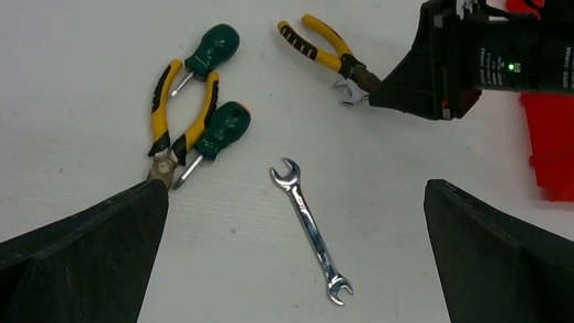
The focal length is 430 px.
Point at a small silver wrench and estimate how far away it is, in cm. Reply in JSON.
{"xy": [290, 184], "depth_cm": 41.8}
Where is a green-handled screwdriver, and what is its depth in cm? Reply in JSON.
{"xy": [218, 44], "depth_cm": 40.7}
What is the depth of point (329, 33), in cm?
47.0
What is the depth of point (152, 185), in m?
0.14
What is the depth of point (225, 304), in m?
0.37
